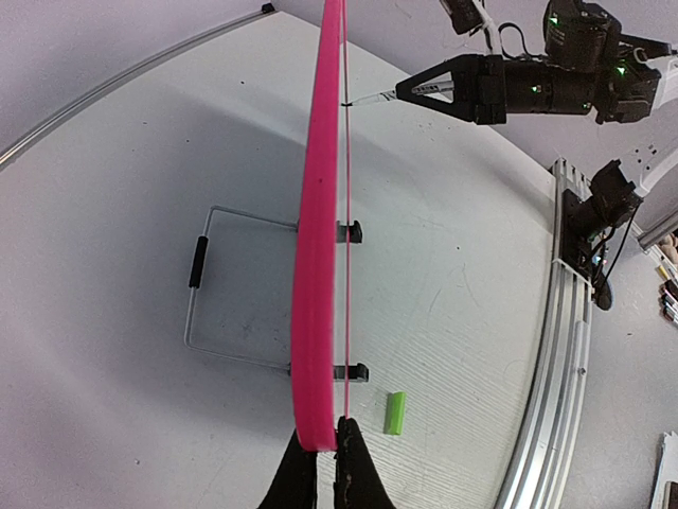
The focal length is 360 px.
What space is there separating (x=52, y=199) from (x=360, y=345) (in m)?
0.380

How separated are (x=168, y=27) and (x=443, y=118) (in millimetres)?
520

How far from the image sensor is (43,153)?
35.0cm

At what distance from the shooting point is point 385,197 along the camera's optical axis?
0.460 metres

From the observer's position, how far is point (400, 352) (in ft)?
1.170

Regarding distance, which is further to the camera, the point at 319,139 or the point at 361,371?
the point at 361,371

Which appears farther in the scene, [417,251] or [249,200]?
[417,251]

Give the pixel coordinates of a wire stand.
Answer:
[228, 281]

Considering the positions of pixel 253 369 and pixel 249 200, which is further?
pixel 249 200

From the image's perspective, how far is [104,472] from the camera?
0.725 feet

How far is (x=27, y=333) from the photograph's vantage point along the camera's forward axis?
25.3 centimetres

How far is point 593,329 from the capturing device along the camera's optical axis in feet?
1.455

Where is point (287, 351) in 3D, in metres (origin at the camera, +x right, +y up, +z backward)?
(-0.040, -0.096, -0.326)

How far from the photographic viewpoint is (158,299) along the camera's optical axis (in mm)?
314

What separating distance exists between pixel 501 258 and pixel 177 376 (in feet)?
1.407

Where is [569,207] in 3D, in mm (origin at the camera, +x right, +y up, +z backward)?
(443, 76, -565)

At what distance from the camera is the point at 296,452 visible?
7.4 cm

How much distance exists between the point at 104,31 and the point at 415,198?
52.5cm
